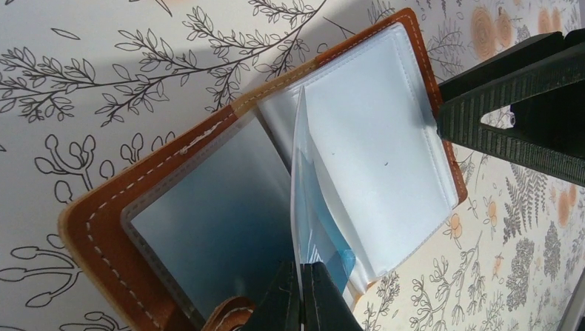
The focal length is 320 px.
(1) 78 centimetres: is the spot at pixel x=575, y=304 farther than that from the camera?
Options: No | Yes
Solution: No
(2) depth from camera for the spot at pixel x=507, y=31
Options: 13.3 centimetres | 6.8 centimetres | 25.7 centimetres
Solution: 25.7 centimetres
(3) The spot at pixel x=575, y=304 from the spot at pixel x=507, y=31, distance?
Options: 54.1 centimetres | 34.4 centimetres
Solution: 34.4 centimetres
